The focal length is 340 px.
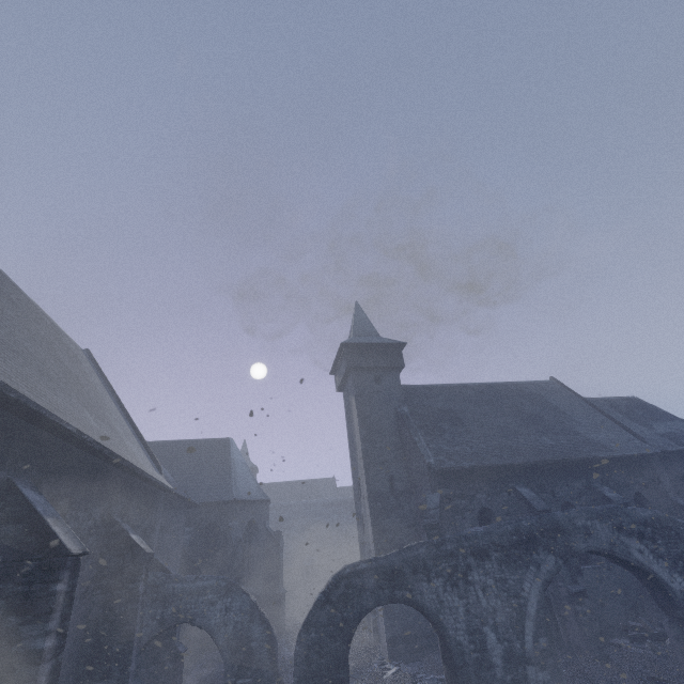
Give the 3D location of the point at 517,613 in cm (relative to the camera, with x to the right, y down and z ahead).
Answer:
(535, 827, 1040)

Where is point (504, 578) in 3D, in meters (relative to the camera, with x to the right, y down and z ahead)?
(5.16, 7.50, 10.84)

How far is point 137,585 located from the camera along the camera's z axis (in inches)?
338

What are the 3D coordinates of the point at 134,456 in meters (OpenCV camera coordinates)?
(-7.03, 3.89, 11.57)

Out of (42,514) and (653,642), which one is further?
(653,642)

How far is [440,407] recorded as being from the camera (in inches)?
825

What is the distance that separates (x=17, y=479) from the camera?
19.3 feet

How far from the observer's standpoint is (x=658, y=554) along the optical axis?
11539mm

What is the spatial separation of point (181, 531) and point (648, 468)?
24.9 m

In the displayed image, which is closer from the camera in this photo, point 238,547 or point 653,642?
point 653,642

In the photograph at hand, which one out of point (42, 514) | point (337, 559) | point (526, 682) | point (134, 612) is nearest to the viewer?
point (42, 514)

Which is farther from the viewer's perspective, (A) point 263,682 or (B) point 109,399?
(B) point 109,399

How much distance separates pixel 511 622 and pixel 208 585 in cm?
943

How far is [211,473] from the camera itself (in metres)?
23.1

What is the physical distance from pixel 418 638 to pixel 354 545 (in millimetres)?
21706

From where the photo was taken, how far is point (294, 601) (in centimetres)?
3091

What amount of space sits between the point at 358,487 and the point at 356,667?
741 centimetres

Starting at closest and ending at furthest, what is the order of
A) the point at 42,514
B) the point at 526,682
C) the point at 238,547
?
the point at 42,514
the point at 526,682
the point at 238,547

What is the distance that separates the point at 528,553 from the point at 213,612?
10.3 m

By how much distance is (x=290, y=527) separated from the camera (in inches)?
1452

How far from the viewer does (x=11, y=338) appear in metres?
7.65

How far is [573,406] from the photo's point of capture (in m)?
22.2

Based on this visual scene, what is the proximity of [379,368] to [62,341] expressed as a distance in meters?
15.6
